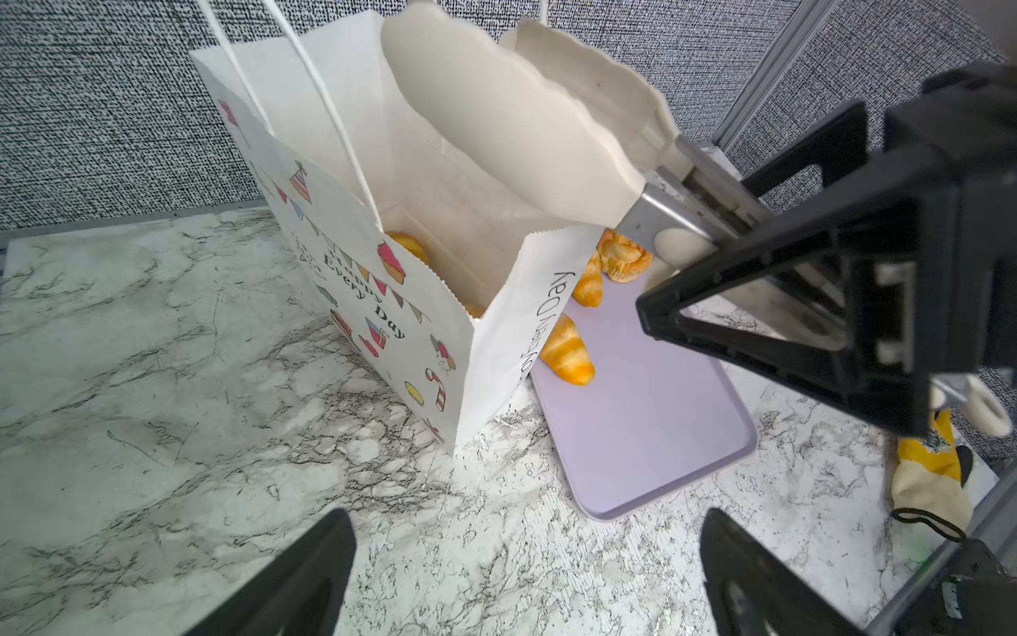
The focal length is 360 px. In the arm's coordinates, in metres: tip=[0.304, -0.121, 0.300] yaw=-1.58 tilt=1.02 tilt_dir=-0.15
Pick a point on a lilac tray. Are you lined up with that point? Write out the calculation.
Lilac tray: pixel (658, 425)
Where the gripper would land if lowered vertically: (455, 548)
Offset right in the picture ≈ 0.239 m
Offset up in the picture ≈ 0.122 m
Picture right, in the arm's axes = (cos(yaw), sin(yaw)) = (cos(-1.58), sin(-1.58)) = (-0.009, -1.000)
Picture up, in the arm's axes = (-sin(yaw), cos(yaw)) = (1.000, -0.009)
Move = offset right × picture right + offset up × picture up = 0.239 × (-0.009, -1.000) + 0.122 × (1.000, -0.009) = (0.120, -0.240) m
Target = tip + move = (0.304, -0.121) + (0.120, -0.240) = (0.424, -0.361) m
Length of the move = √(0.120² + (-0.240)²) = 0.268 m
Lined up (within 0.02 m)? 0.268 ≥ 0.02, so no
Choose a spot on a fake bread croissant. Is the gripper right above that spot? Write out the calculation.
Fake bread croissant: pixel (567, 356)
Where the gripper would land if lowered vertically: (455, 548)
Offset right in the picture ≈ 0.115 m
Offset up in the picture ≈ 0.184 m
Picture right, in the arm's axes = (cos(yaw), sin(yaw)) = (cos(-1.58), sin(-1.58)) = (-0.009, -1.000)
Picture up, in the arm's axes = (-sin(yaw), cos(yaw)) = (1.000, -0.009)
Move = offset right × picture right + offset up × picture up = 0.115 × (-0.009, -1.000) + 0.184 × (1.000, -0.009) = (0.183, -0.117) m
Target = tip + move = (0.304, -0.121) + (0.183, -0.117) = (0.487, -0.238) m
Length of the move = √(0.183² + (-0.117)²) = 0.217 m
Lined up (within 0.02 m)? 0.217 ≥ 0.02, so no
